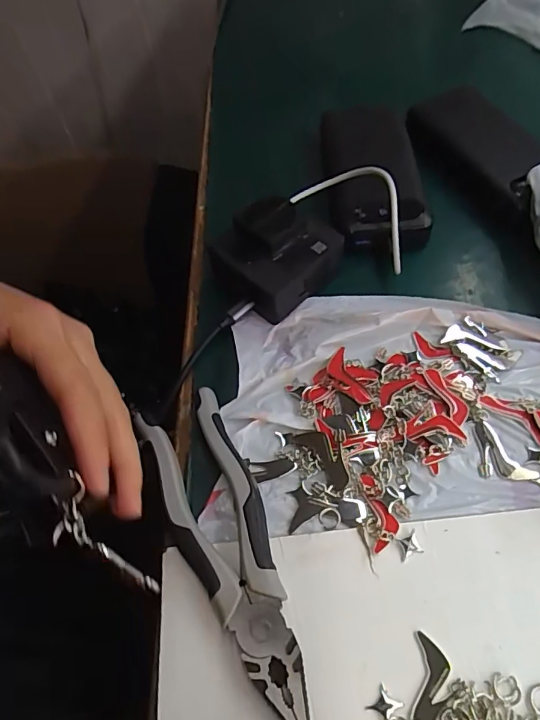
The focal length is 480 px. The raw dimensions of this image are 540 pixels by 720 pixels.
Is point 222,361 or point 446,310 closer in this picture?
point 446,310

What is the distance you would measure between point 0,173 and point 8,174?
0.51 inches

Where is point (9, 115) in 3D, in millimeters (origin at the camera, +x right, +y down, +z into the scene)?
(-493, -453, 1017)

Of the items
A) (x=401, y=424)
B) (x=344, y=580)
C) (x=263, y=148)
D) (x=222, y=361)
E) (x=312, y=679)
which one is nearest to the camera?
(x=312, y=679)

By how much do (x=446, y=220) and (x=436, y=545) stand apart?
341 mm

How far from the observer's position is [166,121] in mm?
1110

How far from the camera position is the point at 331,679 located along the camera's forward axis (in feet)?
0.736

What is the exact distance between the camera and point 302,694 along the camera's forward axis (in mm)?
214

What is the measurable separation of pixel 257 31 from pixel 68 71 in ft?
1.179

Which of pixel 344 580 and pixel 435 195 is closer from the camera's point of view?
pixel 344 580

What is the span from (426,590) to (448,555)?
0.024 meters

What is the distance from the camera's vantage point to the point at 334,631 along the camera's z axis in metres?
0.237

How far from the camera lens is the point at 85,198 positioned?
897 mm

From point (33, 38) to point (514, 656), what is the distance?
1068mm

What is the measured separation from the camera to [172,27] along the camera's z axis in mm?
907

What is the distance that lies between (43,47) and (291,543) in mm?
954

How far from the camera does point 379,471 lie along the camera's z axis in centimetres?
28.4

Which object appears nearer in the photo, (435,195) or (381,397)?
(381,397)

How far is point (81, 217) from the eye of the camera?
92.8 centimetres

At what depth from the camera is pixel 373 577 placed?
25.1cm

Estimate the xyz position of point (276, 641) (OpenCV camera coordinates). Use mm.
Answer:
(4, 145, 226)

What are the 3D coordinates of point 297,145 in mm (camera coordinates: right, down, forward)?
(60, -407, 997)

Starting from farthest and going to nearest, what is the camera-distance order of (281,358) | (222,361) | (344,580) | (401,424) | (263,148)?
(263,148) > (222,361) > (281,358) > (401,424) > (344,580)
